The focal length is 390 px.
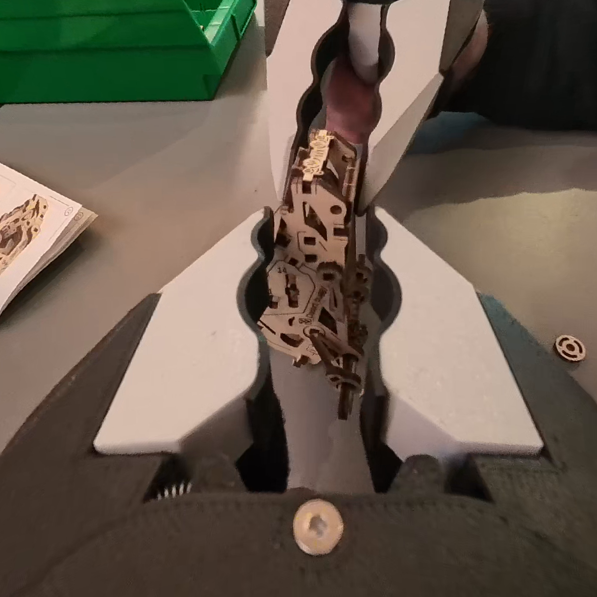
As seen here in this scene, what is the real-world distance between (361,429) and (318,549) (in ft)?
0.433

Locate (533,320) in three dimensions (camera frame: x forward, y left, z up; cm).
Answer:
(19.7, -12.1, -1.0)

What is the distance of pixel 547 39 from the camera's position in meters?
0.223

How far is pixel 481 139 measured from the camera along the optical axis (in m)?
0.270

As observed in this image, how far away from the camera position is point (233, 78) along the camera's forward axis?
13.89 inches

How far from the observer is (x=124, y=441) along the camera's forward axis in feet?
0.222

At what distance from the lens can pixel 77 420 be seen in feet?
0.233

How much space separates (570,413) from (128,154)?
0.332 m

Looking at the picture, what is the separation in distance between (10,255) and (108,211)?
6.2 centimetres

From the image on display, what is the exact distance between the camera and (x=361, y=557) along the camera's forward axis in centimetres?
5.0

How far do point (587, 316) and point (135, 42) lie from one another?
1.174 feet

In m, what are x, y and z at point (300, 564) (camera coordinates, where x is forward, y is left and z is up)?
(0.050, -0.001, -0.030)

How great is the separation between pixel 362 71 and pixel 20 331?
0.237 m

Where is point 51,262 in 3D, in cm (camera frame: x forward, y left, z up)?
(26.1, 15.6, 2.5)

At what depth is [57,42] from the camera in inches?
11.91

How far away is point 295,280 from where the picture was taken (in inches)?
5.67

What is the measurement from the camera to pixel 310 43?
0.155 metres
